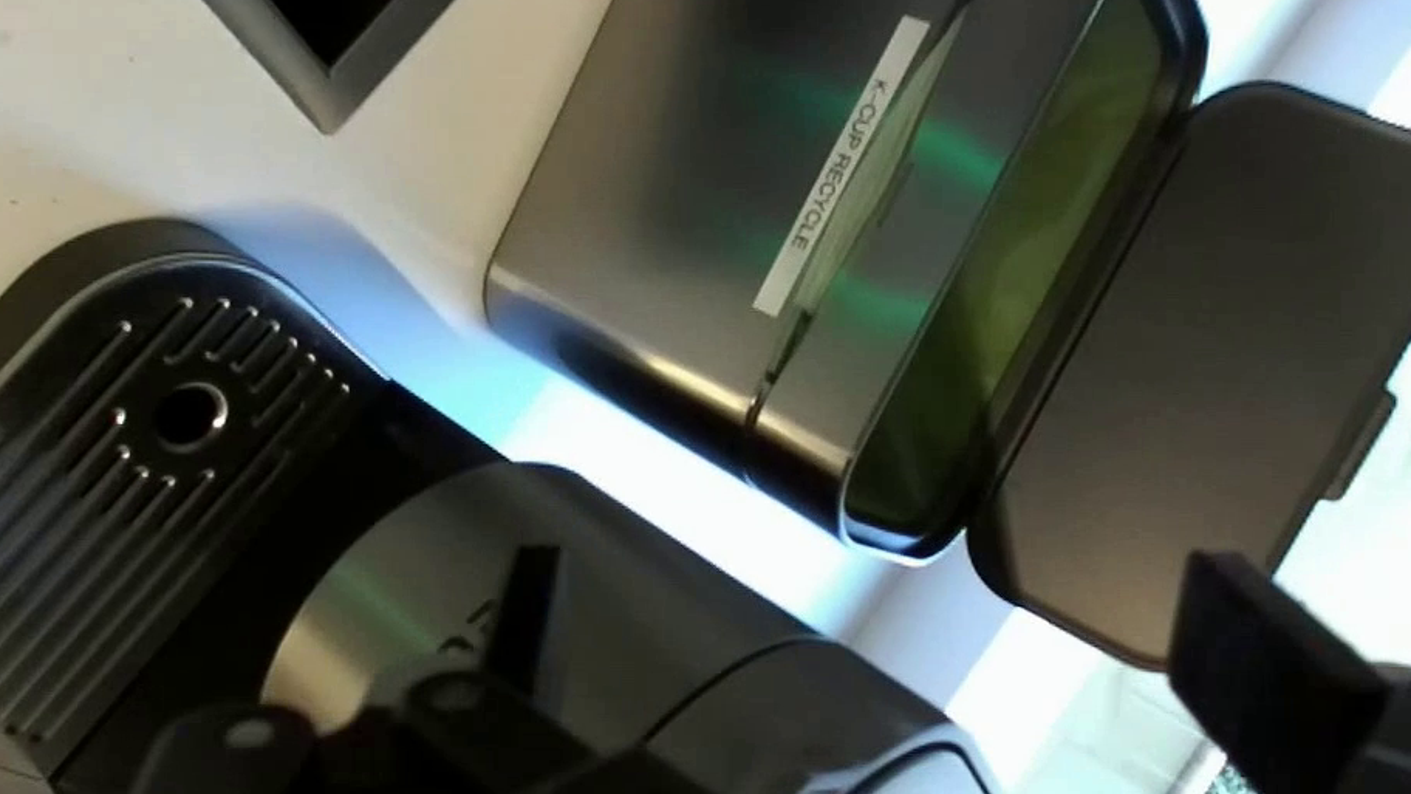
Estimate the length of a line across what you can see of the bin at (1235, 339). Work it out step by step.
True size ≈ 35.2 cm
Opposite edges: (594, 43), (1382, 417)
Size in the image = √((1382 - 594)² + (417 - 43)²) = 872 px
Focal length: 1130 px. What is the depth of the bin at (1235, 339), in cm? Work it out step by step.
Distance = focal length × true size / size in the image = 1130 × 35.2 / 872 = 45.6 cm
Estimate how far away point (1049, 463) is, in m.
0.47
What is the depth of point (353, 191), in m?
0.46
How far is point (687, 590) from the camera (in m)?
0.25
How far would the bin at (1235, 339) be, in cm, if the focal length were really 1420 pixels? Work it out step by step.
Distance = focal length × true size / size in the image = 1420 × 35.2 / 872 = 57.3 cm
